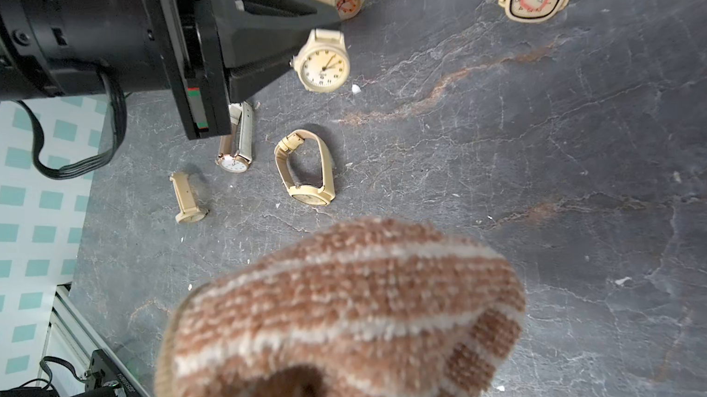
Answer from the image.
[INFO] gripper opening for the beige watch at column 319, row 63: 3 centimetres
